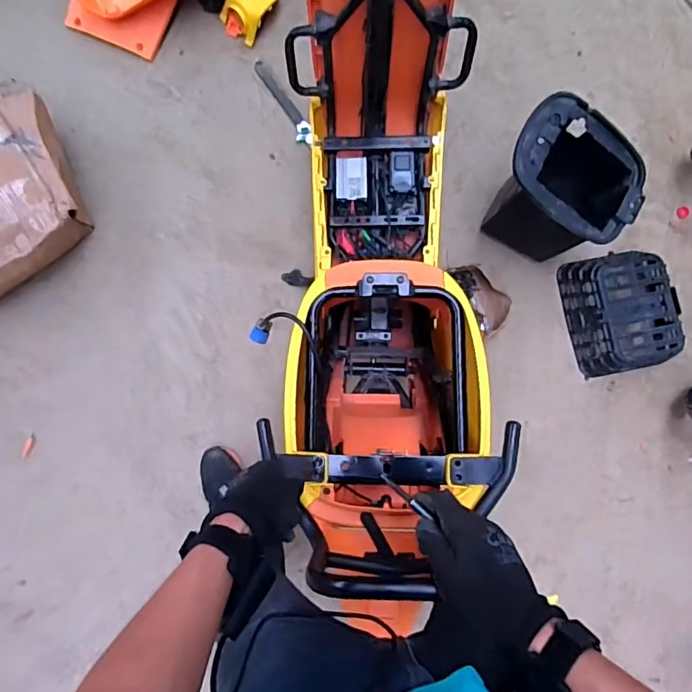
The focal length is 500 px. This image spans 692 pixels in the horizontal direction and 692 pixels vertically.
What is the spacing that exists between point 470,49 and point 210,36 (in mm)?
740

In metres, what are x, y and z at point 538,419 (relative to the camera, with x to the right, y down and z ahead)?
(0.497, 0.189, 1.328)

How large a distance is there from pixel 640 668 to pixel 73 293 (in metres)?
1.682

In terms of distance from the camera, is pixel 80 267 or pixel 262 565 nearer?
pixel 262 565

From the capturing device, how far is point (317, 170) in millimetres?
1058

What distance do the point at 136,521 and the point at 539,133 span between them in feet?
4.082

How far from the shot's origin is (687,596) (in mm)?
1364

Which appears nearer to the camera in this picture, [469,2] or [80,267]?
[80,267]

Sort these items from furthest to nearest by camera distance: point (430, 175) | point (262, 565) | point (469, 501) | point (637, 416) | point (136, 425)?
point (637, 416) > point (136, 425) > point (430, 175) > point (469, 501) > point (262, 565)

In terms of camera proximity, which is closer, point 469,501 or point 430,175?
point 469,501

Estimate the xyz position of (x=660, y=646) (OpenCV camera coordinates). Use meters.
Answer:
(0.798, 0.763, 1.340)

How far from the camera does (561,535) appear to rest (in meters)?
1.318

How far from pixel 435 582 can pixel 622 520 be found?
1.119 m

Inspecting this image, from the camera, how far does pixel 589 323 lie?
1.312m

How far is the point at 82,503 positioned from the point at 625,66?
1.935 metres

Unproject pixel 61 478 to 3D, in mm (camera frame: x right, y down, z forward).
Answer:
(-671, 310, 1164)

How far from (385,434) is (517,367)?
612 mm

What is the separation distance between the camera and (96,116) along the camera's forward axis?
1195mm

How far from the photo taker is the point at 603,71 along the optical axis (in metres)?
1.513

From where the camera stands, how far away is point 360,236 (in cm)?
108.1

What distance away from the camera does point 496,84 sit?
1.378 metres

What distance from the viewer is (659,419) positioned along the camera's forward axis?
138.1 cm

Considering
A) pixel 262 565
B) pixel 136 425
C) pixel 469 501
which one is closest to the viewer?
pixel 262 565
